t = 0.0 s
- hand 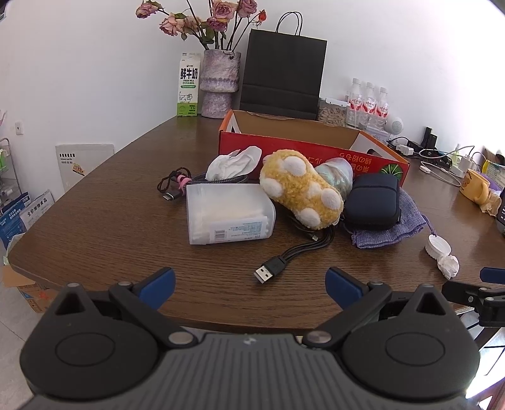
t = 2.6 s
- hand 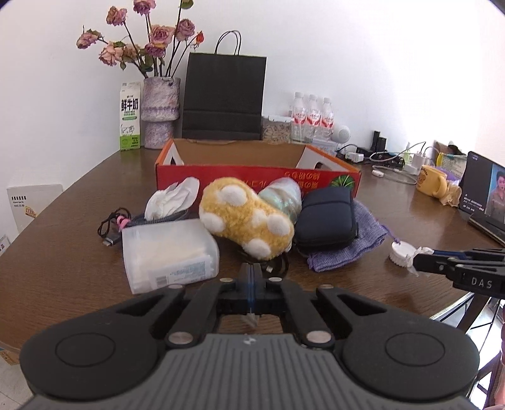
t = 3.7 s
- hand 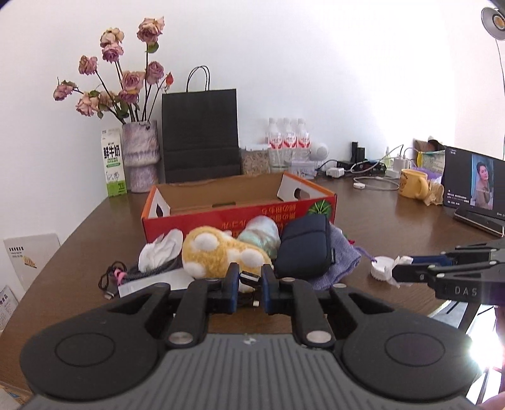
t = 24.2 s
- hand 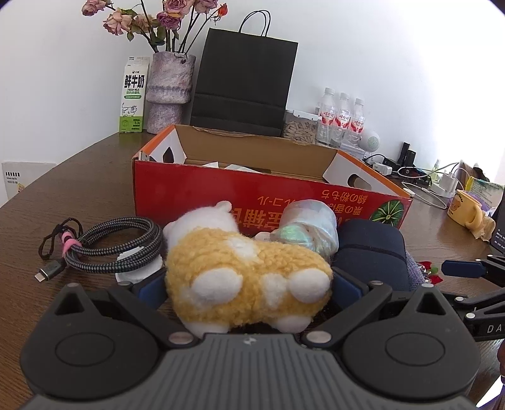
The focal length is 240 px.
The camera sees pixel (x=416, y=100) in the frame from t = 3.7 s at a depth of 103.0 cm.
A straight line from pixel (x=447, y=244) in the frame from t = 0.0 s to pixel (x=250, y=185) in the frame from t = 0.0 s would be 28.8 cm long.
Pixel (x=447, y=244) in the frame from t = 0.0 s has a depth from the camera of 24.5 cm.
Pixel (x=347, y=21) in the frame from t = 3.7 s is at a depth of 79.6 cm.
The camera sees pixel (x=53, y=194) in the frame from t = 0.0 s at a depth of 106.0 cm.
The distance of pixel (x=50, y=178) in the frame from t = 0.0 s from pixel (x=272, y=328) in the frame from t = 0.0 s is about 149.6 cm.
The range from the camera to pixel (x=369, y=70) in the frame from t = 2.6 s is 80.2 cm.
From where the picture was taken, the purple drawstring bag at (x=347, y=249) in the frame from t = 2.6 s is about 24.3 cm away.
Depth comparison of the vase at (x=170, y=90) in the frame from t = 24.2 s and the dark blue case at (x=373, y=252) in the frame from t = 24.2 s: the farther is the vase.
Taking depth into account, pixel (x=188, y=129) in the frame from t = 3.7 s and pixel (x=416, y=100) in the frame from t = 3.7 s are 128.4 cm apart.
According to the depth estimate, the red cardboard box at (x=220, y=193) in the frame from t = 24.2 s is 21.1 cm from the camera.
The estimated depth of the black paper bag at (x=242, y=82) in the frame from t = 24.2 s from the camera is 56.7 cm.
